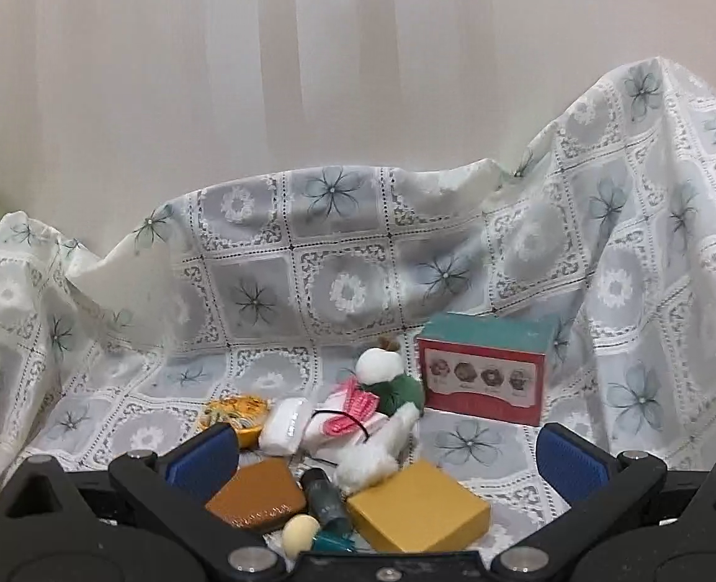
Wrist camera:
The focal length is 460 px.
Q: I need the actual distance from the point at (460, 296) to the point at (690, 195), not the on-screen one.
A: Around 30.0cm
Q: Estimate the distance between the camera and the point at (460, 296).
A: Around 55.9cm
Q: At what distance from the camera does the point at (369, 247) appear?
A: Around 56.1cm
